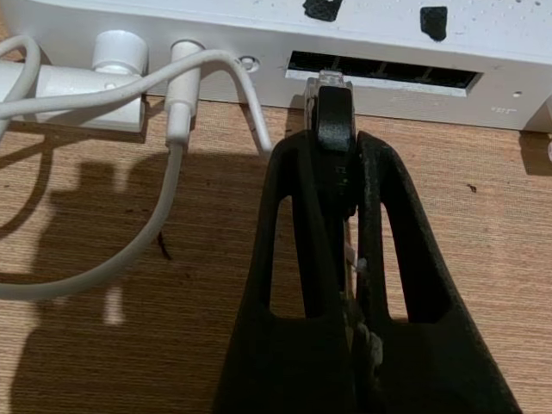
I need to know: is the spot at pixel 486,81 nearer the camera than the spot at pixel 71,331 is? No.
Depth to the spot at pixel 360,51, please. Roughly 156 mm.
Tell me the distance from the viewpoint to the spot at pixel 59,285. Roughly 133 mm.
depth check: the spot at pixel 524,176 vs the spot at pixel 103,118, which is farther The spot at pixel 524,176.
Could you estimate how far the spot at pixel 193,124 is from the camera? Roughly 175 mm.
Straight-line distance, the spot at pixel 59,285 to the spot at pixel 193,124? Roughly 66 mm.
